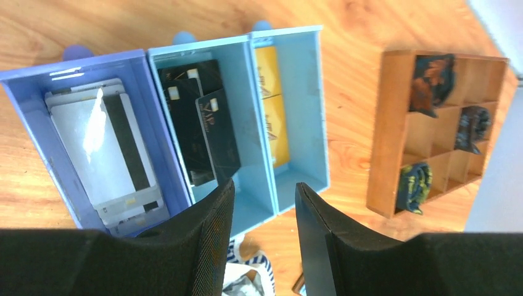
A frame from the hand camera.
- sideways move to the dark card at pixel (211, 104): 4.9 cm to the left
- forward gap from the gripper tips along the approach axis to the dark card at pixel (211, 104): 10.0 cm
